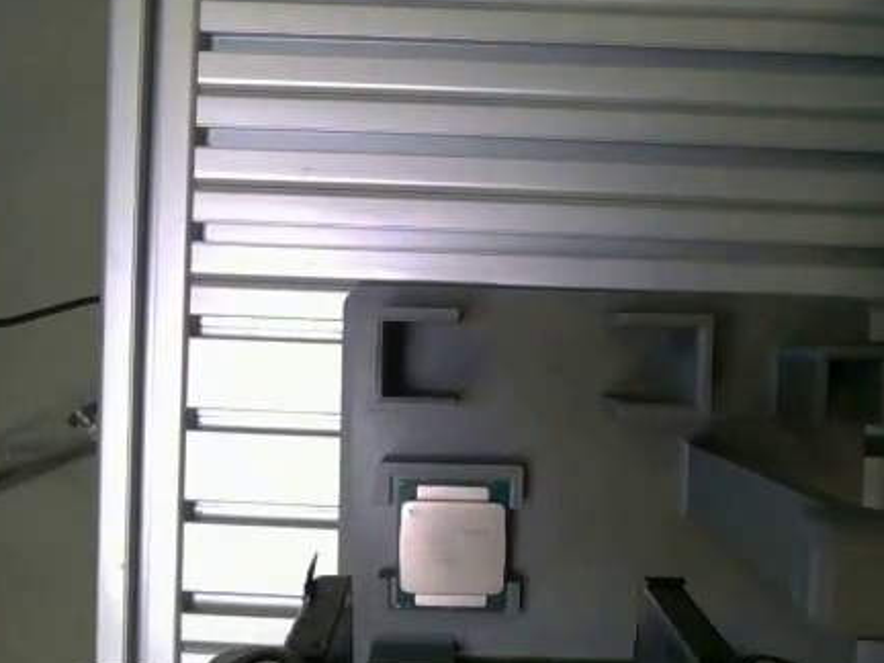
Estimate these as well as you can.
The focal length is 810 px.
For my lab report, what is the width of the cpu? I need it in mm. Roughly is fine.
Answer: 43 millimeters
